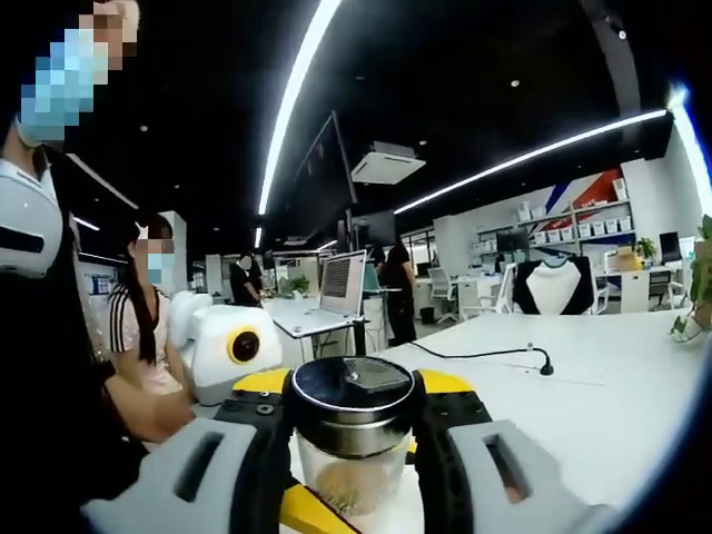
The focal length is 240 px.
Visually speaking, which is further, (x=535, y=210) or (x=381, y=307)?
(x=535, y=210)

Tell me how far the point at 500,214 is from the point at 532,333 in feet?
17.16

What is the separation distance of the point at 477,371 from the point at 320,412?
57.7 centimetres

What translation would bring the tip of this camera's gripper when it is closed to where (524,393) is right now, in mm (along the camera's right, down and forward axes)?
(340, 204, 202)

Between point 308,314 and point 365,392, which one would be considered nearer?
point 365,392

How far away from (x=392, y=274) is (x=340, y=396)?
2264 millimetres

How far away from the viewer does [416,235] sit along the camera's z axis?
20.345 feet

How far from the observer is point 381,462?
77 millimetres

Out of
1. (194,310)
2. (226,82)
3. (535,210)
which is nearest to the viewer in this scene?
(194,310)

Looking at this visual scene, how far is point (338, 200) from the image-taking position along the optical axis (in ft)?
2.54

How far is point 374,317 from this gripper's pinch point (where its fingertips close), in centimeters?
215.4

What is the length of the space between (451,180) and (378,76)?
2977 millimetres

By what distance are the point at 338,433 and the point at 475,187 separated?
5.83 m

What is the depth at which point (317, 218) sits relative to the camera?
96.8 cm

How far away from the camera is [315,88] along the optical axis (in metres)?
1.90

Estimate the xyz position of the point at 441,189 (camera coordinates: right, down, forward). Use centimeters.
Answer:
(177.6, -154.2, 429.8)

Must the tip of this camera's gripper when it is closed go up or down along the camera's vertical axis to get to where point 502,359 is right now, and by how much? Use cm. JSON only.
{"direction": "down", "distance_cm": 20.4}

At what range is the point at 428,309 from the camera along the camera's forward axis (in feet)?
12.68

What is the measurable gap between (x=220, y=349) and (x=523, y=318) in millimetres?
1151

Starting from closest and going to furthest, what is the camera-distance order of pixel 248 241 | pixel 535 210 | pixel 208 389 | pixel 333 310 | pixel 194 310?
pixel 208 389, pixel 194 310, pixel 333 310, pixel 535 210, pixel 248 241

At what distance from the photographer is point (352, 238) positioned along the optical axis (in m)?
1.01

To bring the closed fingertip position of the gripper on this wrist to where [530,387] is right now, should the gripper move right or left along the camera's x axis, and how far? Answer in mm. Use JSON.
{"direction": "right", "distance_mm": 365}

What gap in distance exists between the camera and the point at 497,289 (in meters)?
3.23

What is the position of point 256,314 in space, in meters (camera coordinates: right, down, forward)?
(-0.069, 0.034, 0.156)

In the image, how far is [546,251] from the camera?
11.996 ft

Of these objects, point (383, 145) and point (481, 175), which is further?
point (481, 175)

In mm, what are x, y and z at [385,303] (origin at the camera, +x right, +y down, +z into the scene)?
(324, 362, 2278)
